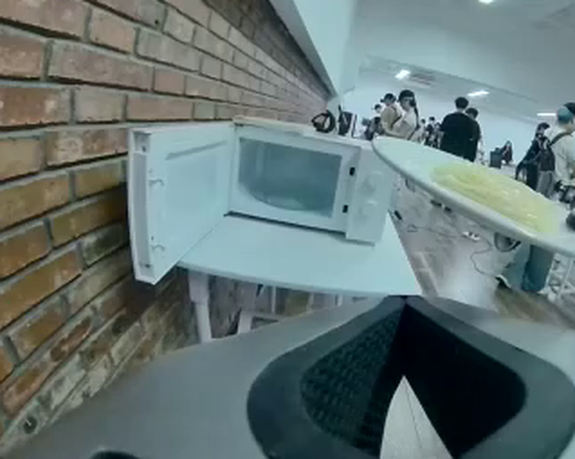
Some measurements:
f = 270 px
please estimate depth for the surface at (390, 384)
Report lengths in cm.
Estimated at 10.1 cm.
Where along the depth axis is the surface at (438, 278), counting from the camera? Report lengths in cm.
About 197.4 cm.
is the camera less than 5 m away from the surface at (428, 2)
Yes.
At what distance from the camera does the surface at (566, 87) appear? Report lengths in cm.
205.1 cm.
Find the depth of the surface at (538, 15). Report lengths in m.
It's about 1.726 m away.
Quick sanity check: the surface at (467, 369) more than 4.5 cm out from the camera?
Yes.
